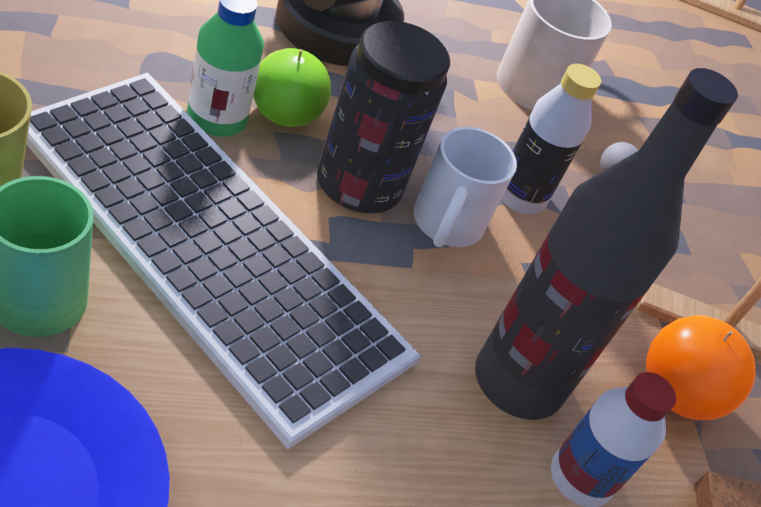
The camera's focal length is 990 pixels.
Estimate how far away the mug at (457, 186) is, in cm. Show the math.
Actual size: about 6.4 cm
Opposite edges: (428, 171), (497, 206)
Apparent size = sqrt((497 - 428)^2 + (206 - 171)^2) = 77 px
Depth = focal length * actual size / apparent size = 990 * 6.4 / 77 = 82.3 cm
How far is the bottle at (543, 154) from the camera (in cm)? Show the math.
Actual size: about 14.7 cm
Opposite edges: (516, 210), (587, 66)
Apparent size = sqrt((587 - 516)^2 + (210 - 66)^2) = 161 px
Depth = focal length * actual size / apparent size = 990 * 14.7 / 161 = 90.4 cm
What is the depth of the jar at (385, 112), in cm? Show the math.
Actual size: about 16.1 cm
Opposite edges: (356, 210), (412, 24)
Apparent size = sqrt((412 - 356)^2 + (210 - 24)^2) = 194 px
Depth = focal length * actual size / apparent size = 990 * 16.1 / 194 = 82.2 cm
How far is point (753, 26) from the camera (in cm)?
122.5
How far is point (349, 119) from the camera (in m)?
0.778
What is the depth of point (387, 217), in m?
0.850
